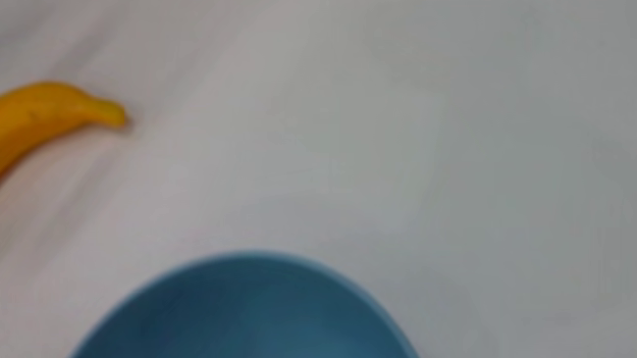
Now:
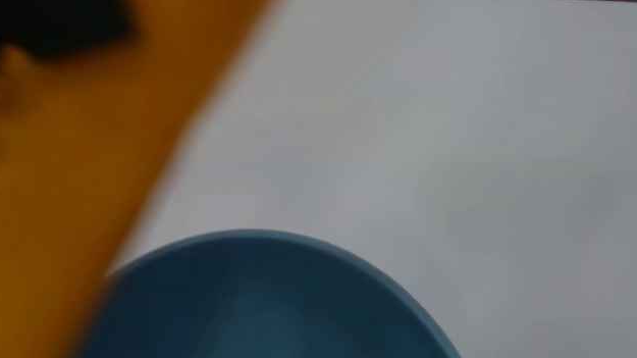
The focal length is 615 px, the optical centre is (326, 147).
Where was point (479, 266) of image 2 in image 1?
[322, 124]
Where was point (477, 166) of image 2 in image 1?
[334, 29]
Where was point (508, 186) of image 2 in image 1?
[358, 49]
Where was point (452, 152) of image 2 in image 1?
[313, 14]
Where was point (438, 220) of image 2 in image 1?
[292, 81]
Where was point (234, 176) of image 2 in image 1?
[100, 31]
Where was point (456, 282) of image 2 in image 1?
[300, 138]
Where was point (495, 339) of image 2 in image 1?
[327, 187]
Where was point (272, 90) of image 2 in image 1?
out of view
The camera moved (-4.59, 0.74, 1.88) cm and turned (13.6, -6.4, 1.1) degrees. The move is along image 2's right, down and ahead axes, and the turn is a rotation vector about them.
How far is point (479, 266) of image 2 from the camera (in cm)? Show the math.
Same point in image 1: (322, 124)
Lens distortion: small
Corrected for the turn = (322, 124) rotated by (-13.6, 6.4, -1.1) degrees = (393, 271)
Disparity in x = 393 - 479 = -86 px
Pixels from centre = 393 - 326 = 67 px
Depth = (focal length * move right - pixels from centre * move ahead) / disparity = (615 * (-4.59) - 67 * 1.88) / (-86) = (-2822.85 - 125.96) / (-86) = -2948.81 / (-86) = 34.3 cm
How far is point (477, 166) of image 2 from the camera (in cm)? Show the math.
Same point in image 1: (334, 29)
Lens distortion: small
Corrected for the turn = (334, 29) rotated by (-13.6, 6.4, -1.1) degrees = (402, 175)
Disparity in x = 402 - 477 = -75 px
Pixels from centre = 402 - 326 = 76 px
Depth = (focal length * move right - pixels from centre * move ahead) / disparity = (615 * (-4.59) - 76 * 1.88) / (-75) = (-2822.85 - 142.88) / (-75) = -2965.73 / (-75) = 39.5 cm
